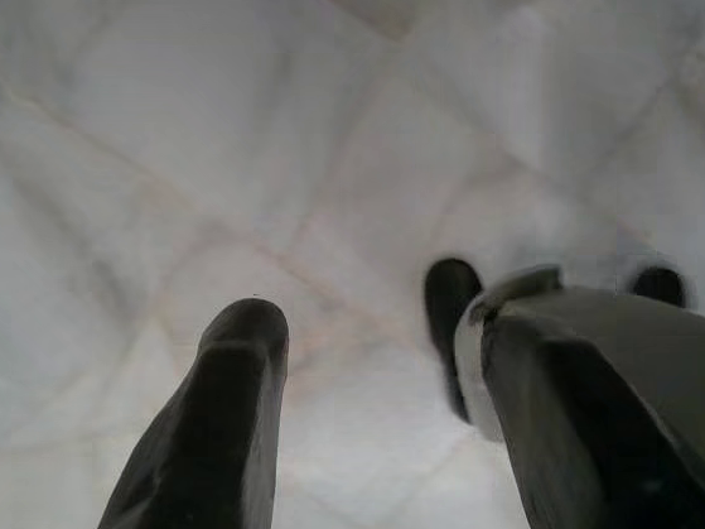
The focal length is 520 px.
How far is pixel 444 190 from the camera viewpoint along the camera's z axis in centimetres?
62.1

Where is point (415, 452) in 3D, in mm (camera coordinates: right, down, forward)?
(79, 236, 646)

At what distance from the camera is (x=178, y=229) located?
2.118 ft

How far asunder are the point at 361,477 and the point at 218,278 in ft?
1.02

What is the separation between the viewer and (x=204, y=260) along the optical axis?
647 mm

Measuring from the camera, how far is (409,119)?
0.62m

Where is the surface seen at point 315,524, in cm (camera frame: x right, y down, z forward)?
(-4.7, 33.7, 66.2)

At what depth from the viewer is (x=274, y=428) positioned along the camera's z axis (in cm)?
8.3

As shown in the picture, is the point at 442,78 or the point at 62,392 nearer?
the point at 442,78

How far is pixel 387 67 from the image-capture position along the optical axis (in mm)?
614

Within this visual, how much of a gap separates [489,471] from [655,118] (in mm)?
461

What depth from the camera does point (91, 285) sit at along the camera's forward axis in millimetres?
661

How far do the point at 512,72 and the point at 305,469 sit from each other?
1.789ft

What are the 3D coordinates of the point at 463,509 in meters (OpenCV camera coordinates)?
(0.140, 0.308, 0.648)

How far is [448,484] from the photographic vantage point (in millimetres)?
646

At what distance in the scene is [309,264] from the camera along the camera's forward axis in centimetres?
63.9

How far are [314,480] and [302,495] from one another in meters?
0.03

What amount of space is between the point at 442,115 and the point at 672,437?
1.928 ft

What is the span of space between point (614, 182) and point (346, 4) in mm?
376
